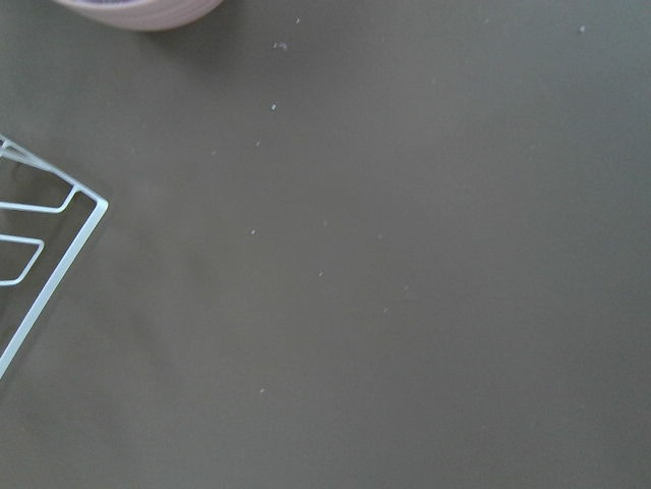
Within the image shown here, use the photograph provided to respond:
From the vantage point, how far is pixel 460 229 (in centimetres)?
38.0

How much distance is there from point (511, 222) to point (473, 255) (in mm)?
40

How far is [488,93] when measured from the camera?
0.385 metres

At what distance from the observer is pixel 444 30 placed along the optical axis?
0.392 meters

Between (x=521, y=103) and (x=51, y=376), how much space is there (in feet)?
1.478

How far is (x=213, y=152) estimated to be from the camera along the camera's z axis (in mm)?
400

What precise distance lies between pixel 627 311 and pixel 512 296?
0.087 m

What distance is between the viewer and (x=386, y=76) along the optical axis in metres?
0.393

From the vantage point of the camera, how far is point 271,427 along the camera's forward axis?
15.00 inches

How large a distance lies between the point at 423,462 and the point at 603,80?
0.335 metres

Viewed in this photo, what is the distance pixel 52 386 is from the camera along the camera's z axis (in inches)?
15.65

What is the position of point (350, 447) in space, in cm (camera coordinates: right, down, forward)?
(1.9, 15.9, 37.5)

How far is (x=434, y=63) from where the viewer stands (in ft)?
1.281

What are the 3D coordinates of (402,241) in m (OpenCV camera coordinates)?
(0.062, -0.004, 0.383)

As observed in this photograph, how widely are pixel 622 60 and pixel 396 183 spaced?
20.6cm

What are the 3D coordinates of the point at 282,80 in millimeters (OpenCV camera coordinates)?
(-37, -140, 400)

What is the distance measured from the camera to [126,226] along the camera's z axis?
0.401 meters

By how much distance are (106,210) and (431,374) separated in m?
0.303

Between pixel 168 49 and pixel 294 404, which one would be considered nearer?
pixel 294 404
